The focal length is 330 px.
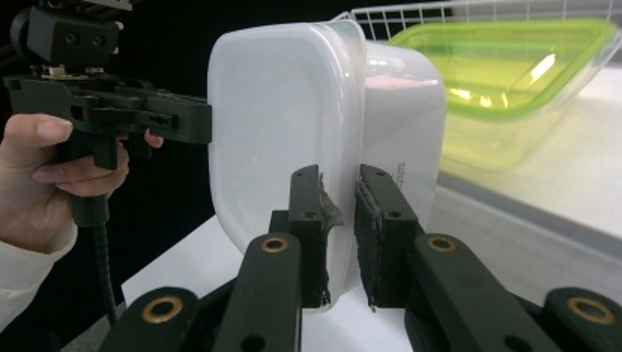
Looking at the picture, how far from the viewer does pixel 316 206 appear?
0.264 ft

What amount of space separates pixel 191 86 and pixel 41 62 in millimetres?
904

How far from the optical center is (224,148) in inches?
7.72

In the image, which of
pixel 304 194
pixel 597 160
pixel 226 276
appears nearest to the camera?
pixel 304 194

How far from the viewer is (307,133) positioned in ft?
0.42

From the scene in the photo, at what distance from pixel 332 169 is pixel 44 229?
0.28 metres

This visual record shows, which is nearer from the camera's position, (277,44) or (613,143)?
(277,44)

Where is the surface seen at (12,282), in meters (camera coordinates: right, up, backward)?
(-0.246, -0.087, -0.268)

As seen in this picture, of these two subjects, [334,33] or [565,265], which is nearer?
[334,33]

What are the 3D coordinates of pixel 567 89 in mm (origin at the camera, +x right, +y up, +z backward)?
(132, 44, -166)

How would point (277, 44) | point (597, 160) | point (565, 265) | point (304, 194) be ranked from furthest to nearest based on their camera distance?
point (565, 265) > point (597, 160) > point (277, 44) > point (304, 194)

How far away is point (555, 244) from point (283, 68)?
0.36m

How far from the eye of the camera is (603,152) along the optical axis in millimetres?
183

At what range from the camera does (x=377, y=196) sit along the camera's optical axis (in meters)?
0.08

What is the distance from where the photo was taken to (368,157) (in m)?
0.14

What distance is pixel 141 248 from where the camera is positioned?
46.68 inches

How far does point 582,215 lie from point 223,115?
0.20 m

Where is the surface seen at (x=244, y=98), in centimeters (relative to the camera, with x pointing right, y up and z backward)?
(-3.5, 4.1, -17.3)

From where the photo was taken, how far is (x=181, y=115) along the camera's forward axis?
19.4 cm

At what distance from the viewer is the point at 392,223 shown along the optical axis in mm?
73

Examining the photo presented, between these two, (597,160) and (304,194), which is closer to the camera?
(304,194)

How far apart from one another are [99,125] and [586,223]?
26.6cm

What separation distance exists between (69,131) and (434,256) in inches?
8.69
